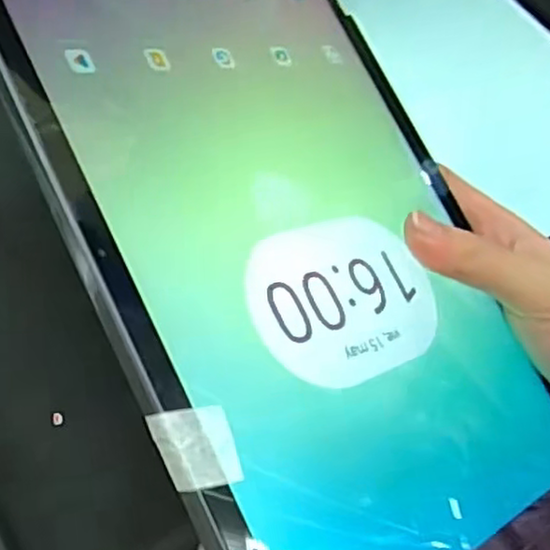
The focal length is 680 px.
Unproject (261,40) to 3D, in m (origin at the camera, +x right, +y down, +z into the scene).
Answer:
(-0.007, -0.086, 0.268)

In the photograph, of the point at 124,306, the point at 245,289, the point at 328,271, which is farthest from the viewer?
the point at 328,271

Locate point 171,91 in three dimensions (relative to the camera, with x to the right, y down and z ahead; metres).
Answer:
(-0.034, -0.058, 0.224)

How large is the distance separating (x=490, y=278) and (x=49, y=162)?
0.16 meters

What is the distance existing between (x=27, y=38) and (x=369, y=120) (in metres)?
0.14

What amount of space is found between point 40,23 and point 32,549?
21.1 centimetres

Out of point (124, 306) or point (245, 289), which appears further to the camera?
point (245, 289)

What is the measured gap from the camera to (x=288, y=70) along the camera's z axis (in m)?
0.27

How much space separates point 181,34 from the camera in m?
0.24

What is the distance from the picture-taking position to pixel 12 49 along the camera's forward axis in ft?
0.63

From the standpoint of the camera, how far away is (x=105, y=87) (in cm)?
20.9

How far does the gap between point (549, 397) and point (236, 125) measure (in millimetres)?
152

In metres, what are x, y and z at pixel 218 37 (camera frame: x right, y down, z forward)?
(-0.022, -0.083, 0.252)

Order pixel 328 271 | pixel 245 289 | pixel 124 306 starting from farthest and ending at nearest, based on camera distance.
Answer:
pixel 328 271
pixel 245 289
pixel 124 306

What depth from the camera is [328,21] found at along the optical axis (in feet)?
0.98

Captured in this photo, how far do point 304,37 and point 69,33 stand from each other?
0.349ft

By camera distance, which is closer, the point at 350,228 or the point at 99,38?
the point at 99,38

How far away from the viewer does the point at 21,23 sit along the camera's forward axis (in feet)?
0.66

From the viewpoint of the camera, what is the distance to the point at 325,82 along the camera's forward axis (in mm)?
277

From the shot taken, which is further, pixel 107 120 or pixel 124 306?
pixel 107 120

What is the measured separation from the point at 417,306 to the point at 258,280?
0.220 feet

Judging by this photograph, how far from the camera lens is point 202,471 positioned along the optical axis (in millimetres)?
165

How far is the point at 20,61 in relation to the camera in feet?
0.63
